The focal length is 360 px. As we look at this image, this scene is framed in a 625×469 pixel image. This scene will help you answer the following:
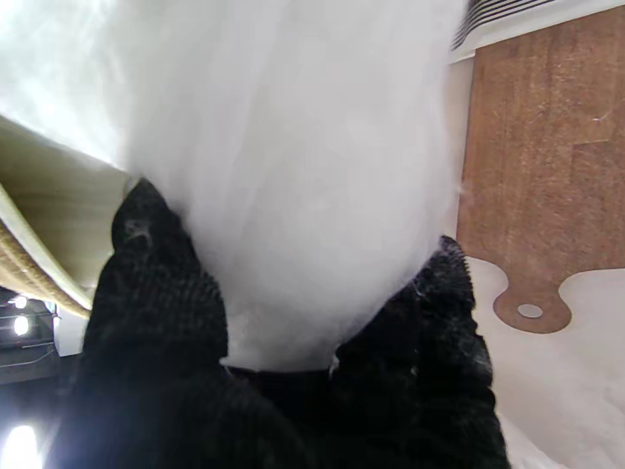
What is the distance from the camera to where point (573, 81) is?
0.353 meters

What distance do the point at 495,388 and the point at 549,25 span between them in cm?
37.8

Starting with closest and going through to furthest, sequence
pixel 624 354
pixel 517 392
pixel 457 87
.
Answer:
pixel 624 354
pixel 517 392
pixel 457 87

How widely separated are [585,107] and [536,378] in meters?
0.266

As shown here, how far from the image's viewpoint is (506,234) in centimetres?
38.9

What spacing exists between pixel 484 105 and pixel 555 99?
0.068 m

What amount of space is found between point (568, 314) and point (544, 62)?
0.252 metres

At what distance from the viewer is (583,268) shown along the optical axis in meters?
0.341

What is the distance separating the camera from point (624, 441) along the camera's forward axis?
1.028 ft

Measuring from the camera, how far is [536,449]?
1.166 feet

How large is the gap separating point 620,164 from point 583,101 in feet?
0.223

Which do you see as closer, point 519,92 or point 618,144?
point 618,144

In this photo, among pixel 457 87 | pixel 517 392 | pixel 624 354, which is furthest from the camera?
pixel 457 87

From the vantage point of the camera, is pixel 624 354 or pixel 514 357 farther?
pixel 514 357

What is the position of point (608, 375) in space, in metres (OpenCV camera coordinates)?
(0.268, 0.128, 0.325)

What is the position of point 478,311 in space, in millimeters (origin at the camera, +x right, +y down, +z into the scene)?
(187, 87, 406)

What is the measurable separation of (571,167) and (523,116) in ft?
0.238

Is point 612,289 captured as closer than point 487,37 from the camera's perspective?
Yes

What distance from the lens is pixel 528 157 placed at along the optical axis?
1.234 ft

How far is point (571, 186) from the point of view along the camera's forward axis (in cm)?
34.9

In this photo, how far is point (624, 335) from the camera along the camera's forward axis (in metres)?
0.320

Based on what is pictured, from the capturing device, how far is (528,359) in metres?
0.369

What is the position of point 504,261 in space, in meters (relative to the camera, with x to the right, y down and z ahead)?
(0.206, 0.029, 0.390)
